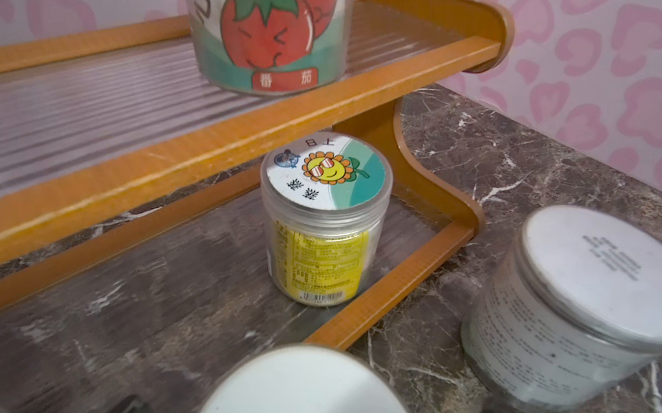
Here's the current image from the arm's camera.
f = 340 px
How far apart are the spot at [502, 359] and the spot at [369, 171] in real space, point to point? Reply in plain English.
Answer: 13.8 centimeters or so.
Verify: the spot at [653, 8] has smaller depth from the camera than the spot at [538, 111].
Answer: yes
hey which is further back, the spot at [369, 171] or the spot at [481, 279]
Reply in plain English.
Answer: The spot at [481, 279] is further away.
